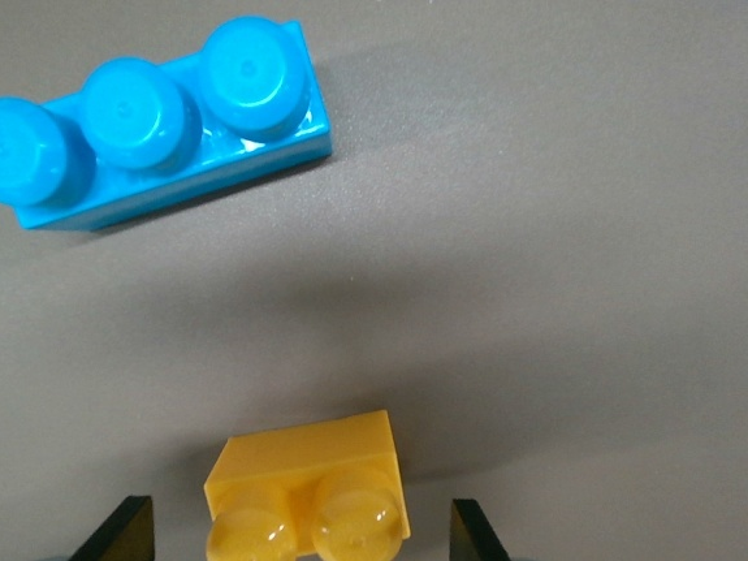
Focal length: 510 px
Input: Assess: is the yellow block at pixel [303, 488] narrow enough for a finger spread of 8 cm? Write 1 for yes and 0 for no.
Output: 1
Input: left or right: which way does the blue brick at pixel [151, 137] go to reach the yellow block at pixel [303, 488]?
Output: right
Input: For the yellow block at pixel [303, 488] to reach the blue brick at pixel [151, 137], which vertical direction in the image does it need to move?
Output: up
